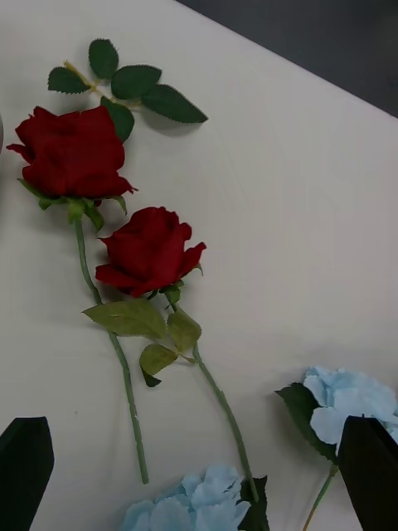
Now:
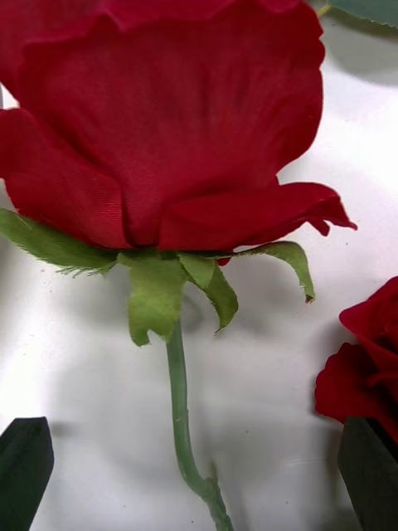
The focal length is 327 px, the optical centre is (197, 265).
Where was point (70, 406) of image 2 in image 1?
[30, 266]
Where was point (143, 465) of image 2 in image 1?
[64, 290]
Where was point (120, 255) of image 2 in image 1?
[61, 196]
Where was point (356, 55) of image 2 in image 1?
[156, 120]
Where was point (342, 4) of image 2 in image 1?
[146, 102]
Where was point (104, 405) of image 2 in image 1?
[45, 266]
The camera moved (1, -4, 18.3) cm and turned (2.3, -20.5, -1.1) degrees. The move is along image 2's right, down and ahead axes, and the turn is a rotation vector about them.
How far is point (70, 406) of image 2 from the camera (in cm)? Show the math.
Same point in image 1: (30, 266)
Lens distortion: small
Without the rotation = (30, 266) rotated by (-2.3, 20.5, 1.1) degrees = (159, 277)
Disparity in y = 277 - 406 = -129 px
Pixels from centre = 277 - 265 = 12 px
Depth = (focal length · move down - pixels from centre · move ahead) / disparity = (327 · (-4) - 12 · 18.3) / (-129) = (-1308 - 219.6) / (-129) = -1527.6 / (-129) = 11.8 cm
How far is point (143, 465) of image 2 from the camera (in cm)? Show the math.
Same point in image 1: (64, 290)
Lens distortion: small
Without the rotation = (64, 290) rotated by (-2.3, 20.5, 1.1) degrees = (187, 300)
Disparity in y = 300 - 465 = -165 px
Pixels from centre = 300 - 265 = 35 px
Depth = (focal length · move down - pixels from centre · move ahead) / disparity = (327 · (-4) - 35 · 18.3) / (-165) = (-1308 - 640.5) / (-165) = -1948.5 / (-165) = 11.8 cm
